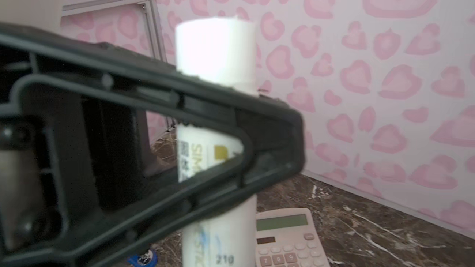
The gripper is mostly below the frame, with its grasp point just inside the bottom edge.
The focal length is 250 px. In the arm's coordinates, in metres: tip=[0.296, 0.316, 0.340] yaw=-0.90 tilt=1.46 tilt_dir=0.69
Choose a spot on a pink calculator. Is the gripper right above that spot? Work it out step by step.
Pink calculator: at (296, 256)
Where the gripper would land: (213, 264)
Error right in the picture: about 0.107 m
Error up in the picture: about 0.181 m
Picture right, in the arm's axes = (cos(yaw), sin(yaw)) = (cos(-0.90), sin(-0.90)) = (0.622, -0.783)
Picture up, in the arm's axes = (-sin(yaw), cos(yaw)) = (0.783, 0.622)
Move = error right * picture right + error up * picture up = 0.107 * (0.622, -0.783) + 0.181 * (0.783, 0.622) = (0.208, 0.029) m
Target = tip + move = (0.296, 0.316) + (0.208, 0.029) = (0.504, 0.345) m
Length of the move = sqrt(0.208^2 + 0.029^2) = 0.210 m
Lined up (within 0.02 m)? 0.210 >= 0.02, so no
